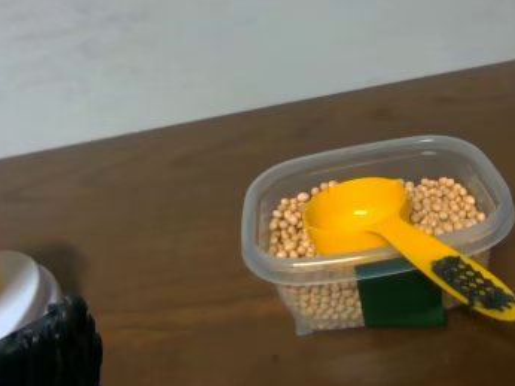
> Can you tell me the distance from the gripper's fingers to the yellow scoop at 396,239?
Roughly 16.1 cm.
